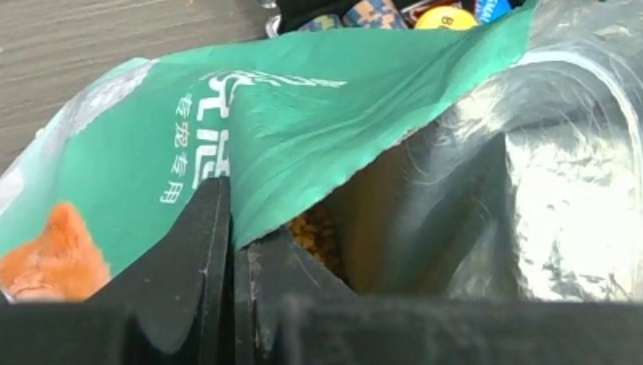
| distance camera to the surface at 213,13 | 52.3 centimetres. |
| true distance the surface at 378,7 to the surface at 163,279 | 43.1 centimetres. |
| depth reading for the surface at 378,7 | 49.4 centimetres. |
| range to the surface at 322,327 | 3.5 centimetres. |
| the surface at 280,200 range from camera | 11.9 centimetres. |
